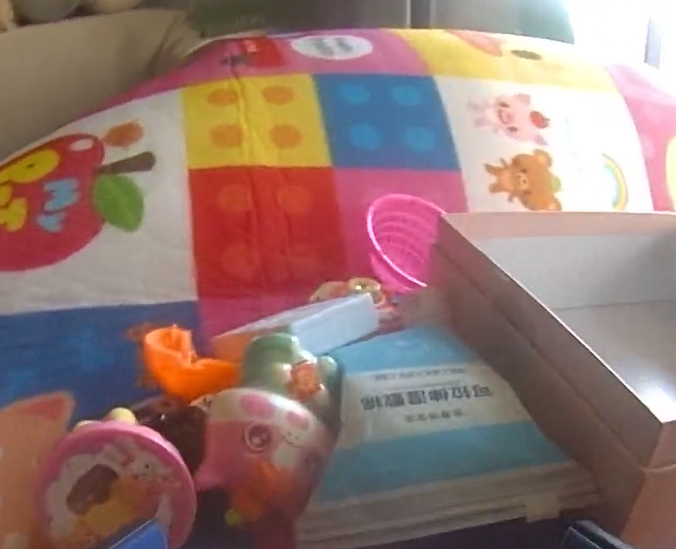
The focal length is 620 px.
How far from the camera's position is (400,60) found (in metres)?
0.505

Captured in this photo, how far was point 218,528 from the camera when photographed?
21.4cm

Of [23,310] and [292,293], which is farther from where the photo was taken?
[292,293]

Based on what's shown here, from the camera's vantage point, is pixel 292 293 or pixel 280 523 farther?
pixel 292 293

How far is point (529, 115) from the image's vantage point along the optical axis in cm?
49.9

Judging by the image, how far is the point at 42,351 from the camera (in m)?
0.305

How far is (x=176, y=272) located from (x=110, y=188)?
0.073 m

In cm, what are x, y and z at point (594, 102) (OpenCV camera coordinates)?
(23.3, -16.7, 53.0)

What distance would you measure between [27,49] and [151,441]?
3.196 ft

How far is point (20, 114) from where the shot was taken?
925 mm

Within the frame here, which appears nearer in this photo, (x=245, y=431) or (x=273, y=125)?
(x=245, y=431)

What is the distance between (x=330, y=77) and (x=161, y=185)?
0.548ft

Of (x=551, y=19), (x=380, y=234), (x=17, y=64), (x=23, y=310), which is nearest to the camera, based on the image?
(x=23, y=310)

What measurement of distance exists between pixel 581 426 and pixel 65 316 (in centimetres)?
27.2

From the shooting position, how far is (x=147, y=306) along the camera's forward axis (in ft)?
1.138

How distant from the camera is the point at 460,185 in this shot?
453 mm

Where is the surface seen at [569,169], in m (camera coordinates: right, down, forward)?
(0.191, -0.092, 0.491)

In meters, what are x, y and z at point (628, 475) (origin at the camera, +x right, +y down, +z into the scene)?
(0.092, 0.061, 0.174)

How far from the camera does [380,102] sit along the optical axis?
1.527 feet

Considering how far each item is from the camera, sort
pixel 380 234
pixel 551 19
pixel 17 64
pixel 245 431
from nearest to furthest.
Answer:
1. pixel 245 431
2. pixel 380 234
3. pixel 17 64
4. pixel 551 19

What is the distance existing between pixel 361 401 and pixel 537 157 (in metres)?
0.340

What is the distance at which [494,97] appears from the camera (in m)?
0.499

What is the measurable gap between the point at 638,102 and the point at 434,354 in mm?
448
